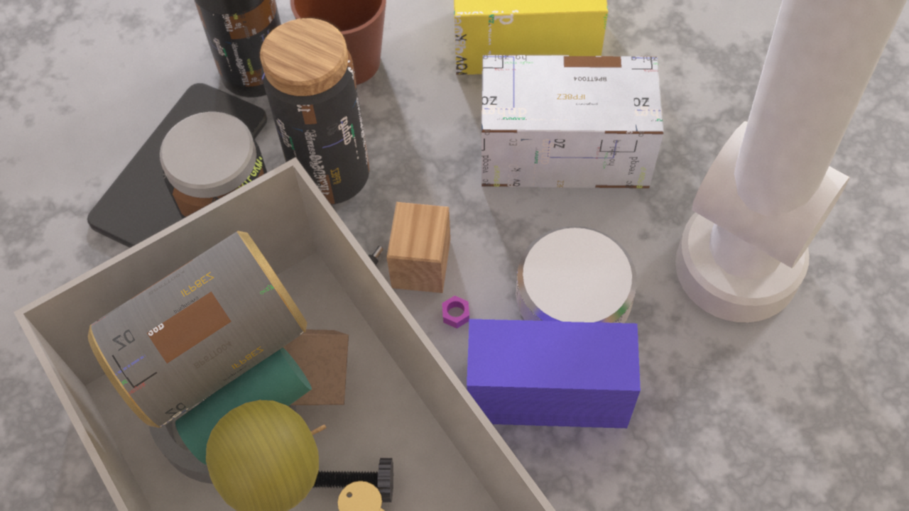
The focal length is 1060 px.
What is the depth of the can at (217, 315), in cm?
58.9
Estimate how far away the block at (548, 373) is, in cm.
67.8
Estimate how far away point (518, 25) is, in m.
0.836
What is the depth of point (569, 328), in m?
0.696
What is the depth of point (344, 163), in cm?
78.2
